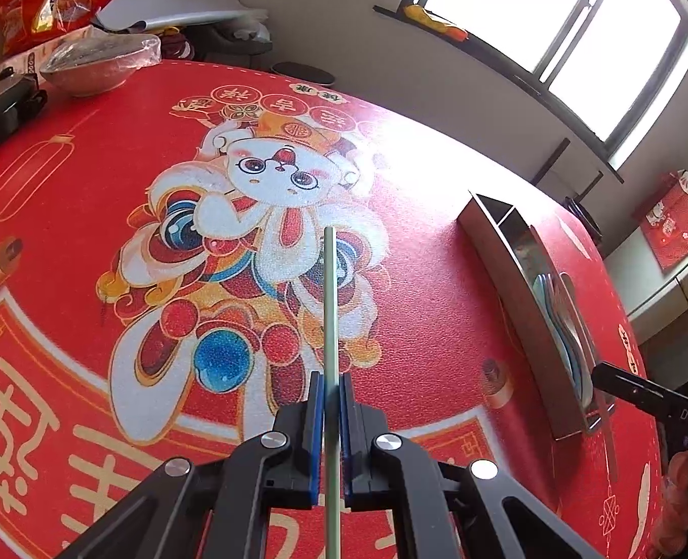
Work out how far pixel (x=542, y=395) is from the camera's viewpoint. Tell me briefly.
That's 0.233 m.
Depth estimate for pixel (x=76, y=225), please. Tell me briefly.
0.173 m or so.
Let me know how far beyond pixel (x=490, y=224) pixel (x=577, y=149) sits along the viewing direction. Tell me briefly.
0.827 m behind.
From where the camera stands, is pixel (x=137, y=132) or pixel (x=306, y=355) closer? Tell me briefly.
Looks like pixel (x=306, y=355).
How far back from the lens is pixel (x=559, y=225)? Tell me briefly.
Estimated at 0.527 m.
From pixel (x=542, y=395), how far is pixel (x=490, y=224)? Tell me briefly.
Roughly 0.178 m.
